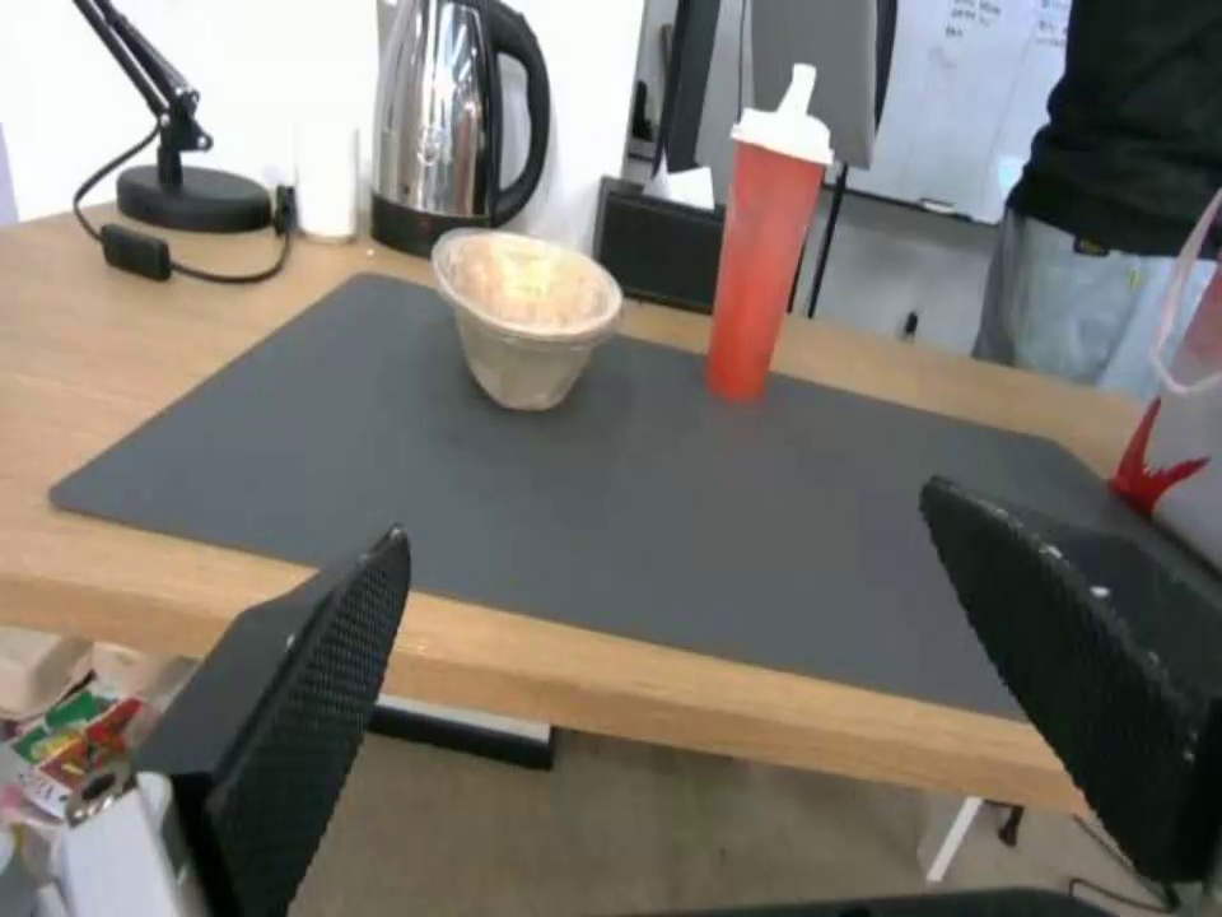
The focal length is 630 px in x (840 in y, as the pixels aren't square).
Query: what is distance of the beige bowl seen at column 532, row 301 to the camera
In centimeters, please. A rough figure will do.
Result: 58
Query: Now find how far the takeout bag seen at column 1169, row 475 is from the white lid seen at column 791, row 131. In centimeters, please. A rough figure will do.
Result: 42
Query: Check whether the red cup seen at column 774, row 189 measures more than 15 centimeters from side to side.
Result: No.
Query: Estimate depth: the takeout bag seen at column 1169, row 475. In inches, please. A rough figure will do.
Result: 22
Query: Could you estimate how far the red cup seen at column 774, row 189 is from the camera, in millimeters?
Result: 513
